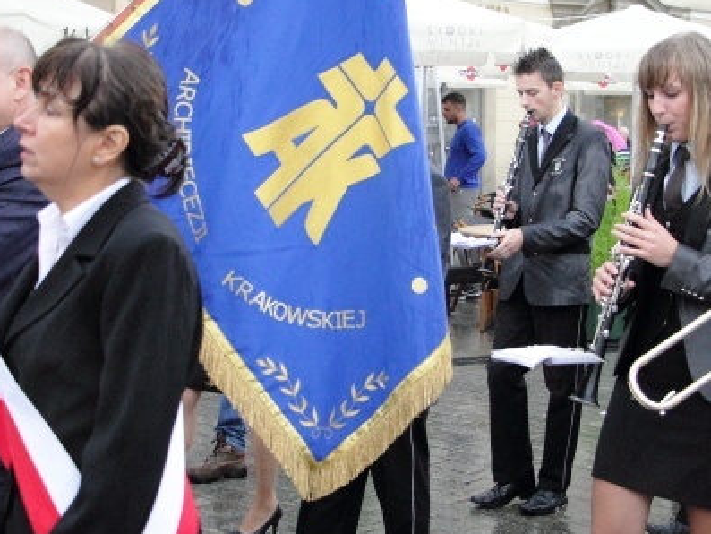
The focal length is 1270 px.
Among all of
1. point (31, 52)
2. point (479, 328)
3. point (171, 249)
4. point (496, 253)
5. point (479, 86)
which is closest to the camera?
point (171, 249)

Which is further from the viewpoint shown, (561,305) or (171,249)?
(561,305)

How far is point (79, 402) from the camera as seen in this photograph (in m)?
2.25

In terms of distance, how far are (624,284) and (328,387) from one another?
3.04ft

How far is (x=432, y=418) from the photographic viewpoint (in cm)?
771

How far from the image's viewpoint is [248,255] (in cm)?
340

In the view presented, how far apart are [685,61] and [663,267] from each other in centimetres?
58

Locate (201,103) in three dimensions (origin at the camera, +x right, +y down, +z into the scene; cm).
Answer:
(-42, -44, 344)

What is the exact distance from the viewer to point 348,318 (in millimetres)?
3425

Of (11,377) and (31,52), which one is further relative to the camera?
(31,52)

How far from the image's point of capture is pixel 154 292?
2.15 meters

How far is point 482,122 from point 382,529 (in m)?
14.3

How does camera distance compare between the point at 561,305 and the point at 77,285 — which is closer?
the point at 77,285

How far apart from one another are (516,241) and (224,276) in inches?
94.6

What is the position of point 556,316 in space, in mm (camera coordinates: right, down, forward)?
(907, 222, 5754)

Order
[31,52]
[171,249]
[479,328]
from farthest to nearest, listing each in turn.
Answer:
[479,328] > [31,52] > [171,249]

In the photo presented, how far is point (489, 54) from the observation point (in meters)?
11.0

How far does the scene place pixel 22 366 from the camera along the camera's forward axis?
91.3 inches

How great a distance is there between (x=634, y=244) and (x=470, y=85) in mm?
14806

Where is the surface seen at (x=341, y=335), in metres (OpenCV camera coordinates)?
(-0.04, 0.18, 3.42)

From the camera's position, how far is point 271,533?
5.35 meters

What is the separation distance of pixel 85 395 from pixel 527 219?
397 cm

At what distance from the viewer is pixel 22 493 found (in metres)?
2.30
